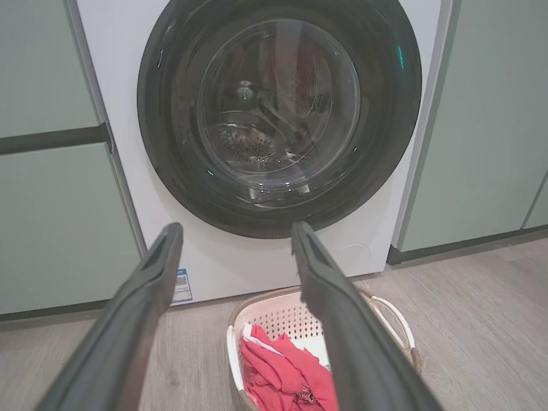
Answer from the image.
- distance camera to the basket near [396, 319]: 51.3 centimetres.
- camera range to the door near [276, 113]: 54.2 centimetres.
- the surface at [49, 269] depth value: 57.9 centimetres.
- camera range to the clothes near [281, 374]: 46.9 centimetres.
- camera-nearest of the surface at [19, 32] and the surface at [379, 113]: The surface at [19, 32].
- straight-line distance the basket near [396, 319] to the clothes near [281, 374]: 21.9 centimetres.
